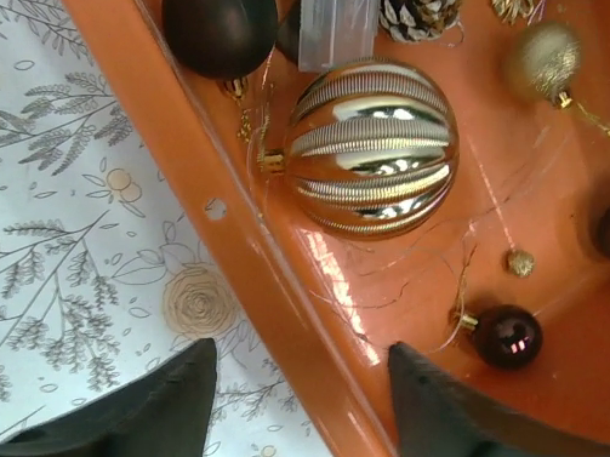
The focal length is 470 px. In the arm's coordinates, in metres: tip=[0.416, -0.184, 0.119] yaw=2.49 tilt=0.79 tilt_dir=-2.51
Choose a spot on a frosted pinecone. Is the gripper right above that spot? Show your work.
Frosted pinecone: at (410, 17)
Spot straight below the gripper: (300, 350)
Error right in the picture ~ 0.067 m
Error up in the picture ~ 0.134 m
Picture right, in the arm's axes = (cos(yaw), sin(yaw)) = (cos(2.49), sin(2.49)) = (-0.795, 0.606)
Picture up, in the arm's axes = (-sin(yaw), cos(yaw)) = (-0.606, -0.795)
Move = error right * picture right + error up * picture up = 0.067 * (-0.795, 0.606) + 0.134 * (-0.606, -0.795) = (-0.134, -0.066) m
Goal = tip + move = (0.416, -0.184) + (-0.134, -0.066) = (0.282, -0.250) m
Distance to move = sqrt((-0.134)**2 + (-0.066)**2) = 0.149 m
Lined up (within 0.02 m)? 0.149 >= 0.02, so no
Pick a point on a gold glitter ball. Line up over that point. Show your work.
Gold glitter ball: at (520, 263)
Spot straight below the gripper: (300, 350)
Error right in the picture ~ 0.159 m
Error up in the picture ~ 0.021 m
Picture right, in the arm's axes = (cos(yaw), sin(yaw)) = (cos(2.49), sin(2.49)) = (-0.795, 0.606)
Picture up, in the arm's axes = (-sin(yaw), cos(yaw)) = (-0.606, -0.795)
Move = error right * picture right + error up * picture up = 0.159 * (-0.795, 0.606) + 0.021 * (-0.606, -0.795) = (-0.139, 0.080) m
Goal = tip + move = (0.416, -0.184) + (-0.139, 0.080) = (0.277, -0.104) m
Distance to move = sqrt((-0.139)**2 + 0.080**2) = 0.160 m
Already lined up (within 0.02 m)? 0.160 >= 0.02, so no
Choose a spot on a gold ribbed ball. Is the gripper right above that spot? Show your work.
Gold ribbed ball: at (368, 158)
Spot straight below the gripper: (300, 350)
Error right in the picture ~ 0.032 m
Error up in the picture ~ 0.065 m
Picture right, in the arm's axes = (cos(yaw), sin(yaw)) = (cos(2.49), sin(2.49)) = (-0.795, 0.606)
Picture up, in the arm's axes = (-sin(yaw), cos(yaw)) = (-0.606, -0.795)
Move = error right * picture right + error up * picture up = 0.032 * (-0.795, 0.606) + 0.065 * (-0.606, -0.795) = (-0.065, -0.032) m
Goal = tip + move = (0.416, -0.184) + (-0.065, -0.032) = (0.351, -0.216) m
Distance to move = sqrt((-0.065)**2 + (-0.032)**2) = 0.072 m
Lined up (within 0.02 m)? 0.072 >= 0.02, so no
